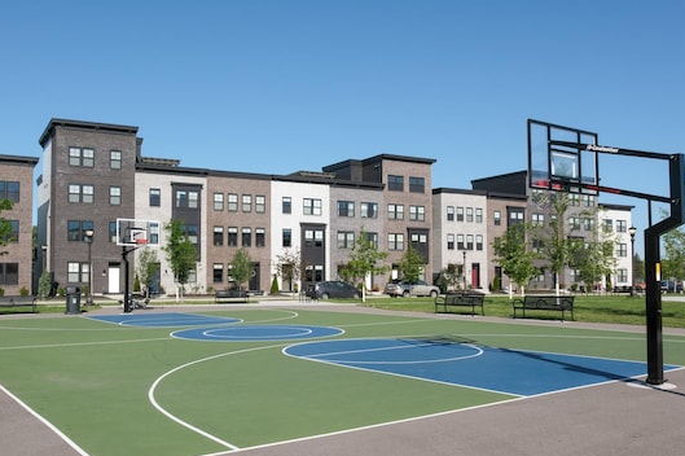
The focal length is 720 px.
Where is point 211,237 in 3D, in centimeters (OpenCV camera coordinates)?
(-1218, 90, 6684)

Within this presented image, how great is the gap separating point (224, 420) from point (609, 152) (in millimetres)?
10393

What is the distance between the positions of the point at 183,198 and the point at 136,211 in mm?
4512

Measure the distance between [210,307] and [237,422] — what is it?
1371 inches

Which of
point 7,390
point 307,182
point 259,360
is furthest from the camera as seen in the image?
point 307,182

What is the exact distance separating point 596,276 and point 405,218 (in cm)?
2076

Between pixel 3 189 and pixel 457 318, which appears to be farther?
pixel 3 189

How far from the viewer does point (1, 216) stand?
57841 mm

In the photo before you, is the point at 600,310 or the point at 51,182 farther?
the point at 51,182

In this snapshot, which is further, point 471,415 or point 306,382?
point 306,382

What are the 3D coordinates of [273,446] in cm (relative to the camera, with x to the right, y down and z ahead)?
(-87, 277, 918)

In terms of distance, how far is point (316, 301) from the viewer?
5414cm

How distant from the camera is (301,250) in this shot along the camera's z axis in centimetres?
7150

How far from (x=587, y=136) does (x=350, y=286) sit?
45174 mm

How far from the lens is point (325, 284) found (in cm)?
6129

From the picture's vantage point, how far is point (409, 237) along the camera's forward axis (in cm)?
7837

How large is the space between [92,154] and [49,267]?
10.3m

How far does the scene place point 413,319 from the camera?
110 ft

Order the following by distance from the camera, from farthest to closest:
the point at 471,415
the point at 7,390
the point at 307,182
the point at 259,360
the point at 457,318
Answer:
the point at 307,182, the point at 457,318, the point at 259,360, the point at 7,390, the point at 471,415

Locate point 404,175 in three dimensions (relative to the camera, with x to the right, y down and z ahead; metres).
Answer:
(6.81, -5.76, 78.96)

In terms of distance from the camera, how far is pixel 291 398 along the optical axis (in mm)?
12609

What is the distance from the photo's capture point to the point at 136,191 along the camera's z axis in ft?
208

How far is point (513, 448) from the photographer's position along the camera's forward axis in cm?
908
